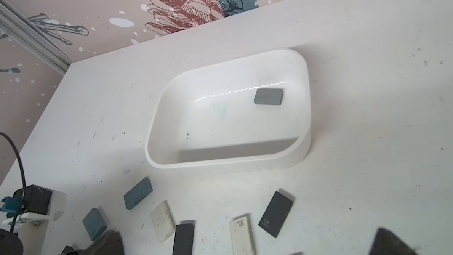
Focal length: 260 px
<question>If you convert top-origin pixel y to y-up coordinates using y' = height - y, which has the larger y', the blue eraser at x=141, y=190 or the dark grey eraser at x=266, y=95?</question>
<answer>the dark grey eraser</answer>
<question>If a robot wrongly reported which side of the blue eraser at x=141, y=190 the dark grey eraser at x=266, y=95 is on, what did it report, left or right?</question>
<answer>left</answer>
<question>Measuring horizontal pixel position from the image's left edge, is the black eraser at x=279, y=208 farther from that edge than the blue eraser at x=141, y=190?</question>
<answer>yes</answer>
